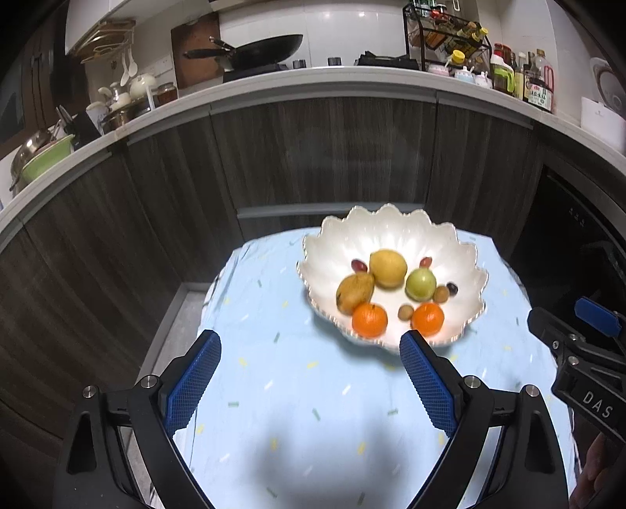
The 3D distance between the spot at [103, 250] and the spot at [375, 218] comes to 30.5 inches.
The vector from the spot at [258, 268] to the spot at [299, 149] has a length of 13.8 inches.
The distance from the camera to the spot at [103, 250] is 21.5 inches.
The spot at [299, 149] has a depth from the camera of 22.9 inches.
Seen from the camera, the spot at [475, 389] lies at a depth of 2.4 inches.
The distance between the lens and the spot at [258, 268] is 17.0 inches.
